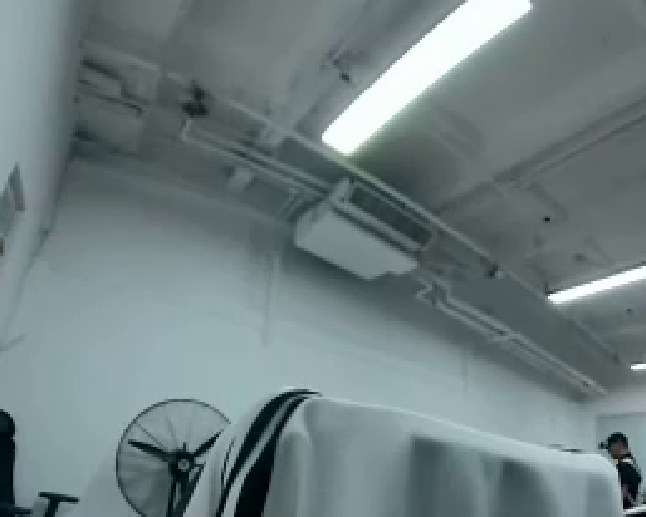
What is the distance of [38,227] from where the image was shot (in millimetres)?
2182

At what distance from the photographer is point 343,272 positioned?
3.683 m

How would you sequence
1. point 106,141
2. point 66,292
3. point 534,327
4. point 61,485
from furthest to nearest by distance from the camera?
1. point 534,327
2. point 106,141
3. point 66,292
4. point 61,485

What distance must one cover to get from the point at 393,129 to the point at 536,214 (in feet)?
6.245

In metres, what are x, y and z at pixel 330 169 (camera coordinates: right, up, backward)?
(0.062, 0.712, -3.092)

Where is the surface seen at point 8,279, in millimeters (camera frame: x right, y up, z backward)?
(-1796, -31, -1808)

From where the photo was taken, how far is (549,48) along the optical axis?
220.7 cm

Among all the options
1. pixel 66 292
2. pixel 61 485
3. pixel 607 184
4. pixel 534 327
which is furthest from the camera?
pixel 534 327

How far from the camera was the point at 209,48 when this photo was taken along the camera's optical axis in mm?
2257

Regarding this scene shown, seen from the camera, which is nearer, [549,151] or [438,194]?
[549,151]

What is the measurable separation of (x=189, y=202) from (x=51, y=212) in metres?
1.049

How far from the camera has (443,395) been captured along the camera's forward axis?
12.816 ft

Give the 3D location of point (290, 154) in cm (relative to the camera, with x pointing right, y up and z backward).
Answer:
(-24.3, 80.8, -297.4)

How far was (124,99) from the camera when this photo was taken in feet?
7.416

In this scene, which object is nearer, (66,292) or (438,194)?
(66,292)

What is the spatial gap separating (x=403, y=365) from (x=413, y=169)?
6.135 feet

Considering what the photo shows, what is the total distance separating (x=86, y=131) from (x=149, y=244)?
0.954 metres

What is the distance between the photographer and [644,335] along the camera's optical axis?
17.120ft

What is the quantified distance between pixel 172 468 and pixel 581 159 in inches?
156.27

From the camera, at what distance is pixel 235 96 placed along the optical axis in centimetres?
256.9

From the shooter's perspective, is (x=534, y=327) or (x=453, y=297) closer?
(x=453, y=297)

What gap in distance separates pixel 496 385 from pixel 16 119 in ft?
17.435

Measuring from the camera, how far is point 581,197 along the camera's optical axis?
11.305 ft
